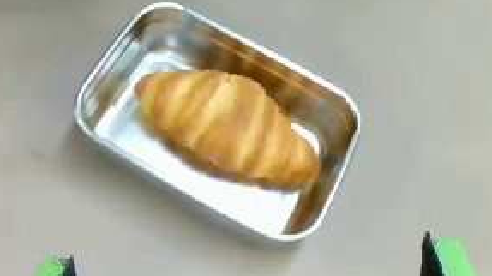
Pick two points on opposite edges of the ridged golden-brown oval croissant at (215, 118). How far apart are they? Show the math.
Real size ≈ 14.4 cm
Edge pixels: (136, 86), (317, 159)
Apparent size = sqrt((317 - 136)^2 + (159 - 86)^2) = 195 px
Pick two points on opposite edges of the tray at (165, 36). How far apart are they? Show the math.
Real size ≈ 19.3 cm
Edge pixels: (102, 58), (336, 184)
Apparent size = sqrt((336 - 102)^2 + (184 - 58)^2) = 266 px
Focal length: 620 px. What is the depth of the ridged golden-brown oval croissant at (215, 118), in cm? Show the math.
Distance from the camera = focal length * real size / apparent size = 620 * 14.4 / 195 = 45.8 cm
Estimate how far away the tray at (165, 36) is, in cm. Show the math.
Distance from the camera = focal length * real size / apparent size = 620 * 19.3 / 266 = 45.0 cm
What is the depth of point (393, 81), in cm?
54.1
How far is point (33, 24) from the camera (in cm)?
49.3
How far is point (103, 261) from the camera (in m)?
0.413
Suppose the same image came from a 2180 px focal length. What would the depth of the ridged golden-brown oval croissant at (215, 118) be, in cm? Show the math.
Distance from the camera = focal length * real size / apparent size = 2180 * 14.4 / 195 = 161.0 cm
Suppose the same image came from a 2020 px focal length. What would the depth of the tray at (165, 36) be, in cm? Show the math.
Distance from the camera = focal length * real size / apparent size = 2020 * 19.3 / 266 = 146.6 cm
